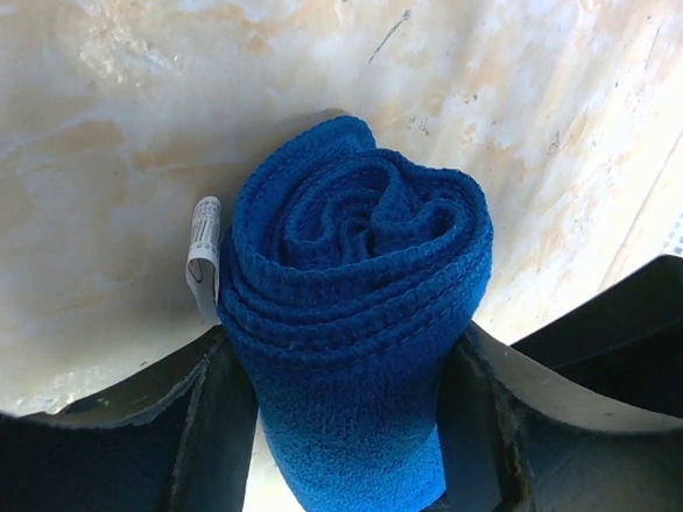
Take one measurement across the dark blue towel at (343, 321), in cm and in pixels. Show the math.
True size ≈ 5.2 cm
Edge pixels: (221, 295), (452, 344)
Size in pixels = √((452 - 221)² + (344 - 295)²) = 236 px
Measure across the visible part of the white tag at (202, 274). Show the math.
True size ≈ 2.8 cm
Edge pixels: (201, 316), (204, 198)
Size in pixels = √((204 - 201)² + (316 - 198)²) = 118 px
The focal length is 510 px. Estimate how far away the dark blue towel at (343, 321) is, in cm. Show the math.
Depth = focal length × true size / size in pixels = 510 × 5.2 / 236 = 11.2 cm
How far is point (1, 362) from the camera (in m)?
0.104
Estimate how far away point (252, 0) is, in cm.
10.7
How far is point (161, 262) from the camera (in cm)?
12.1
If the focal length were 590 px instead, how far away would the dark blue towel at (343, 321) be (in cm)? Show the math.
Depth = focal length × true size / size in pixels = 590 × 5.2 / 236 = 13.0 cm
